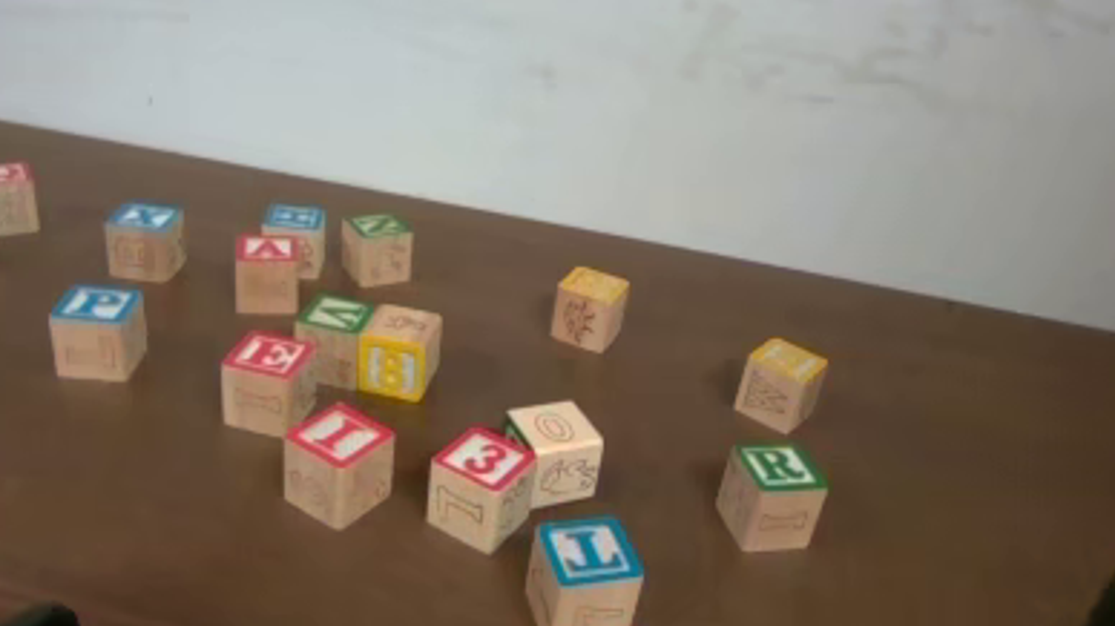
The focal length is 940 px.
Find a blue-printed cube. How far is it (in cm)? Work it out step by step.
Location: (102, 325)
Opposite edges: (97, 288), (97, 377)
Span in pixels = 377 - 288 = 89 px
Physical span ≈ 3.9 cm
Distance from the camera = focal length · physical span / span in pixels = 940 · 3.9 / 89 = 41.2 cm
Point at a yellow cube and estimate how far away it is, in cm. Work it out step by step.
Location: (400, 340)
Opposite edges: (391, 394), (407, 307)
Span in pixels = √((407 - 391)² + (394 - 307)²) = 88 px
Physical span ≈ 4.1 cm
Distance from the camera = focal length · physical span / span in pixels = 940 · 4.1 / 88 = 43.8 cm
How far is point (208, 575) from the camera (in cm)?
32.3
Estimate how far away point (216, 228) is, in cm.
56.0
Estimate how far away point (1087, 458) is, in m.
0.475
